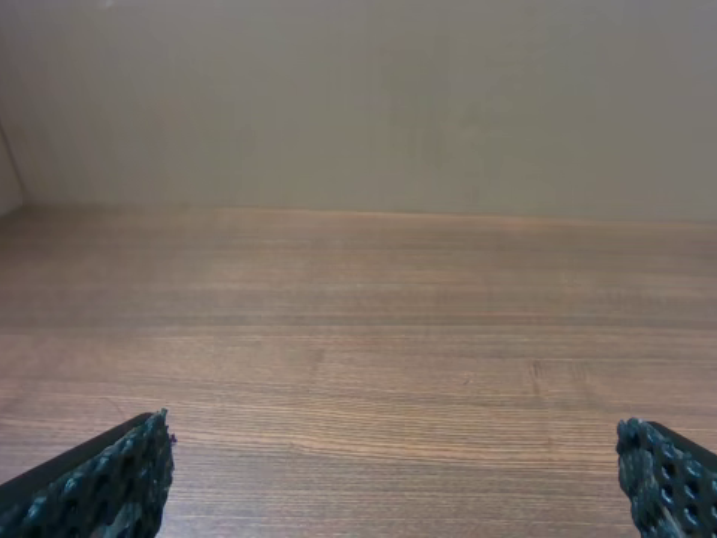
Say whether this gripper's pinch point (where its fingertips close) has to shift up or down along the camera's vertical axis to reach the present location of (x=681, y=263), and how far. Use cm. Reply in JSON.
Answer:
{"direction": "up", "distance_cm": 4.0}

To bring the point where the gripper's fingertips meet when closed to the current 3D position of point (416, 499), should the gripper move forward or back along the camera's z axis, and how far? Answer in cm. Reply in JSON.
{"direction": "forward", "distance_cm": 17.9}

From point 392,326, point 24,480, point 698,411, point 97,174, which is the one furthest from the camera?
point 97,174

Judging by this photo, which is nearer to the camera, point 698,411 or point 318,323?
point 698,411

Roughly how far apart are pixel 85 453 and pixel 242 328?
0.355 m

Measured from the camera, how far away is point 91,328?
1.448ft

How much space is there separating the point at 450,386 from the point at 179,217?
44.5 cm

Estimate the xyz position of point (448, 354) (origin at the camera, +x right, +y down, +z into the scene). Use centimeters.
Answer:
(7.3, 6.9, 38.3)

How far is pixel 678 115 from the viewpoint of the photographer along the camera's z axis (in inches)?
20.68

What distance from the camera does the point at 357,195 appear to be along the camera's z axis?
0.636 meters

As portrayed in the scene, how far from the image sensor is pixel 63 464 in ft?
0.247

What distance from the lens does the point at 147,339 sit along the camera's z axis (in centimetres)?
42.1

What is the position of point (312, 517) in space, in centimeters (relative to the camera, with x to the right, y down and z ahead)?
(-2.4, 13.7, 26.9)

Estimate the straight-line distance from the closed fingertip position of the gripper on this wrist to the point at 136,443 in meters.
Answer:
0.048

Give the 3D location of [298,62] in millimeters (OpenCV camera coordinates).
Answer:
(-68, -239, 568)

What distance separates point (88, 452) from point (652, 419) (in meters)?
0.343

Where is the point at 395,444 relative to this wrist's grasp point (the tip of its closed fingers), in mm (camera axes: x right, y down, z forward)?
(15, 78, 213)

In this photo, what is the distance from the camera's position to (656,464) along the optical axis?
0.272 feet

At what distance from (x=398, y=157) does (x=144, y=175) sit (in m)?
0.339

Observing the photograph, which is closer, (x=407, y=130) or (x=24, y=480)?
(x=24, y=480)

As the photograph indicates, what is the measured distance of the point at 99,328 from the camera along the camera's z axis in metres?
0.441

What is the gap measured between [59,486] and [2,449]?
32.6 cm

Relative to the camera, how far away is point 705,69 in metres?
0.498

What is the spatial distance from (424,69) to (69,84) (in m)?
0.435

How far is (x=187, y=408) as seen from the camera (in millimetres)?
349

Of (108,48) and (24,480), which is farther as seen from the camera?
(108,48)

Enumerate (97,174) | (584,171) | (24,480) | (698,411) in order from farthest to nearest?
(97,174)
(584,171)
(698,411)
(24,480)
